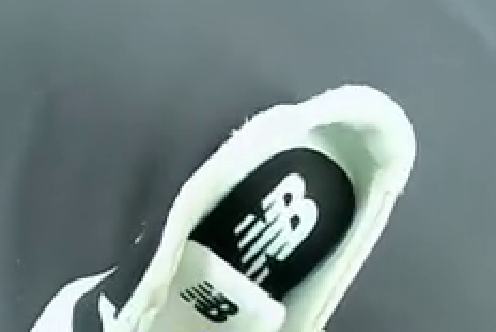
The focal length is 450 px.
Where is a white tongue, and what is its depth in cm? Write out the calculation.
Pixel: (217, 305)
Edge pixels: (172, 289), (276, 330)
Apparent size = √((276 − 172)² + (330 − 289)²) = 112 px
Actual size ≈ 4.3 cm
Depth = focal length × actual size / apparent size = 450 × 4.3 / 112 = 17.3 cm
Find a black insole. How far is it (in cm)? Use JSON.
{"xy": [276, 225], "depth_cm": 22.6}
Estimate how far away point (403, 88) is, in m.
0.284
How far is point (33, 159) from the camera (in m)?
0.270
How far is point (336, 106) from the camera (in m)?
0.172
